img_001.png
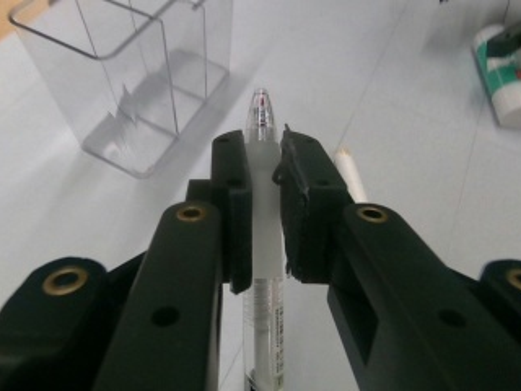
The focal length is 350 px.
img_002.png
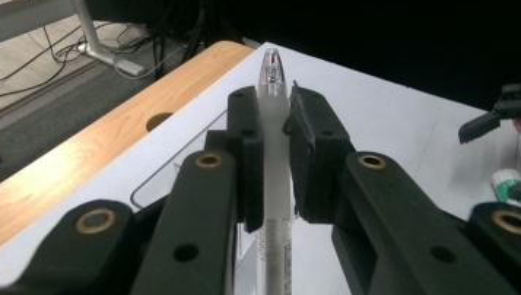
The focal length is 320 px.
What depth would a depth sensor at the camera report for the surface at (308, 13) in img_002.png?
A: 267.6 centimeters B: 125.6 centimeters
B
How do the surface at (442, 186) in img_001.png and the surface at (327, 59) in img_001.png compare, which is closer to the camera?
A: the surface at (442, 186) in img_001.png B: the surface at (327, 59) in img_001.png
A
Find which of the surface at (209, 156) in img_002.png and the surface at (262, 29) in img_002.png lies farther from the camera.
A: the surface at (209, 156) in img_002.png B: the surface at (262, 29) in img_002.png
B
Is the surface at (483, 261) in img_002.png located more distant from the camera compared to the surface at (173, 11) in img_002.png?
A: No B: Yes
A
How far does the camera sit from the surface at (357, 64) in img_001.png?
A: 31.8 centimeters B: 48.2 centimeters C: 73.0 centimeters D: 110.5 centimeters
A
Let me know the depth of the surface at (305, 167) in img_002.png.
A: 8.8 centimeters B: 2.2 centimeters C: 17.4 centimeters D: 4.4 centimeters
A
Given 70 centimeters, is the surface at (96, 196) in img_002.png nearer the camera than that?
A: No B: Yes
B
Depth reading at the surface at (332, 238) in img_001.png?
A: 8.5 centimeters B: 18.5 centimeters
A
